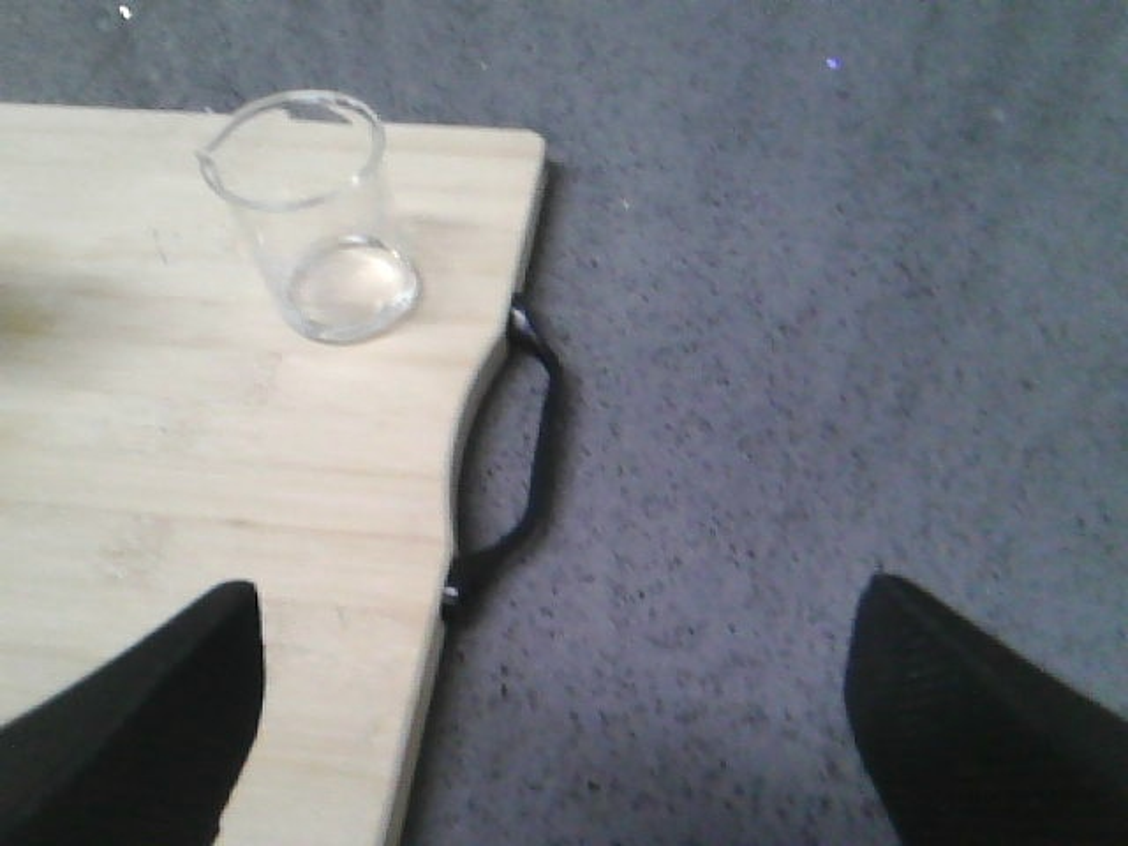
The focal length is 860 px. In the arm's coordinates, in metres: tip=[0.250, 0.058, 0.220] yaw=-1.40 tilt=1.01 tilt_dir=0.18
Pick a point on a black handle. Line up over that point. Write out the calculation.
Black handle: pixel (545, 445)
Going straight down, the gripper lands at: (588, 819)
Error right in the picture ≈ -0.008 m
Error up in the picture ≈ 0.098 m
Picture right, in the arm's axes = (cos(yaw), sin(yaw)) = (cos(-1.40), sin(-1.40)) = (0.170, -0.985)
Picture up, in the arm's axes = (-sin(yaw), cos(yaw)) = (0.985, 0.170)
Move = error right · picture right + error up · picture up = -0.008 · (0.170, -0.985) + 0.098 · (0.985, 0.170) = (0.095, 0.025) m
Target = tip + move = (0.250, 0.058) + (0.095, 0.025) = (0.345, 0.083) m
Distance to move = √(0.095² + 0.025²) = 0.098 m
Lined up before moving (within 0.02 m)? 0.098 ≥ 0.02, so no
